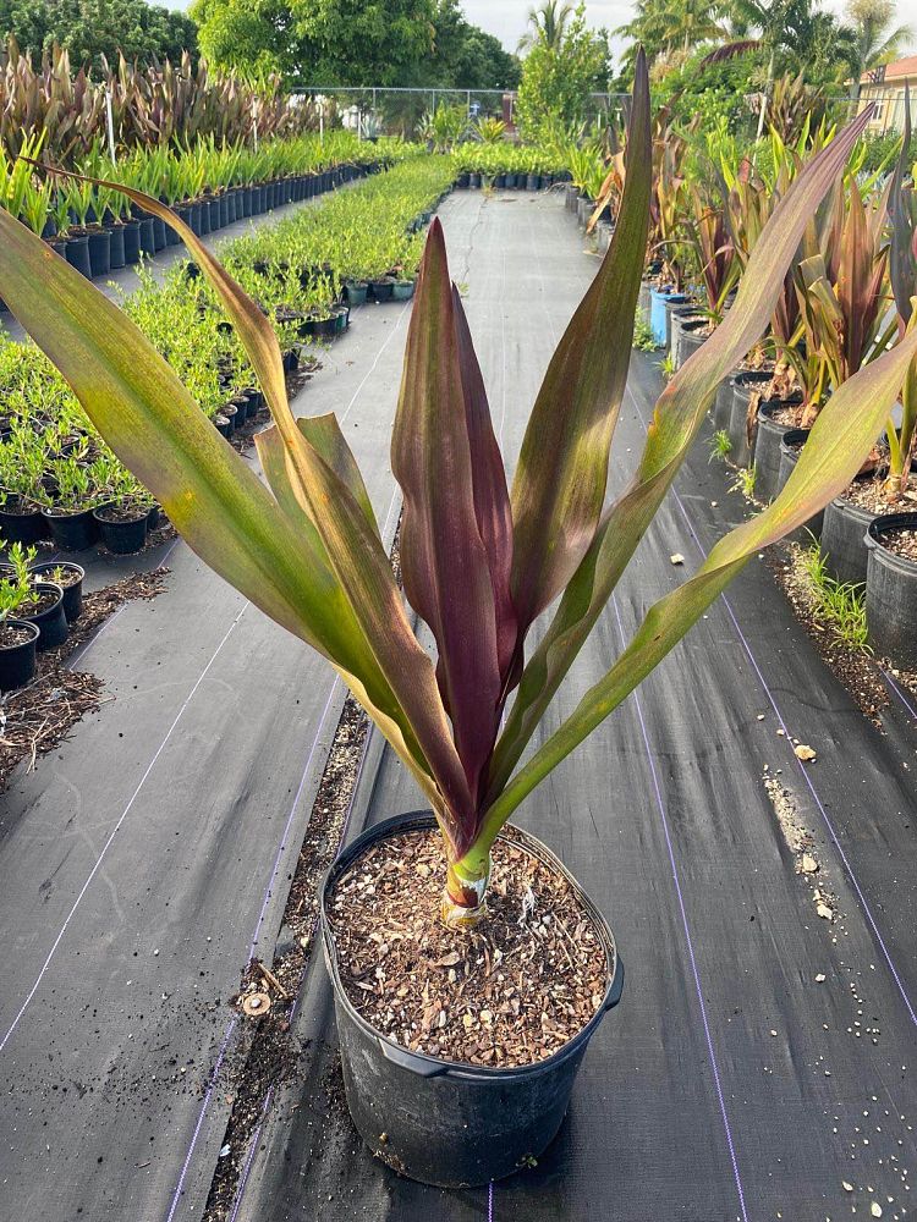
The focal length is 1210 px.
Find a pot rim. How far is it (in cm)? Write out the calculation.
Position in the image: (427, 1060)
Endpoints: (322, 879), (591, 1038)
Size in the image = sqrt((591 - 322)^2 + (1038 - 879)^2) = 312 px
True size: about 28.4 cm
Distance = focal length * true size / size in the image = 1210 * 28.4 / 312 = 110.1 cm
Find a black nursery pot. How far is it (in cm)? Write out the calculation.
Position in the image: (454, 1094)
Endpoints: (399, 815), (479, 1182)
Size in the image = sqrt((479 - 399)^2 + (1182 - 815)^2) = 376 px
True size: about 35.3 cm
Distance = focal length * true size / size in the image = 1210 * 35.3 / 376 = 113.6 cm
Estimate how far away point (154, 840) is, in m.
1.609
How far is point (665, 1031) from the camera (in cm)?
136.7
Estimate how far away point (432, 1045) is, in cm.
108.4
